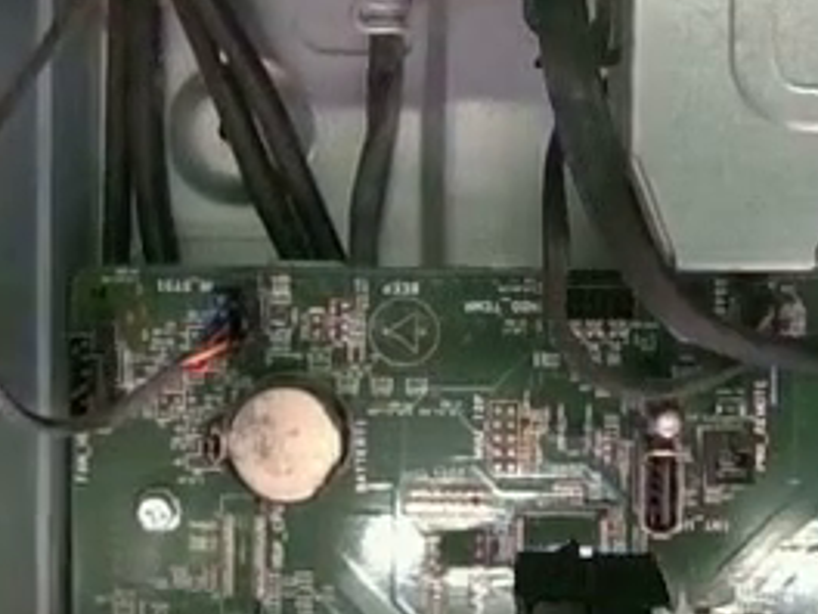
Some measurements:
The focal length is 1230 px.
With pixel columns counted from the left edge, is the centre column minus the round coin battery at (280, 438)'s column positive or negative? Format: JSON
Answer:
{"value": "positive"}
Assuming grippers parked at each side edge of the image and the closer one picks things up, will the right gripper pick up the round coin battery at (280, 438)? Format: JSON
Answer:
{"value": "no"}
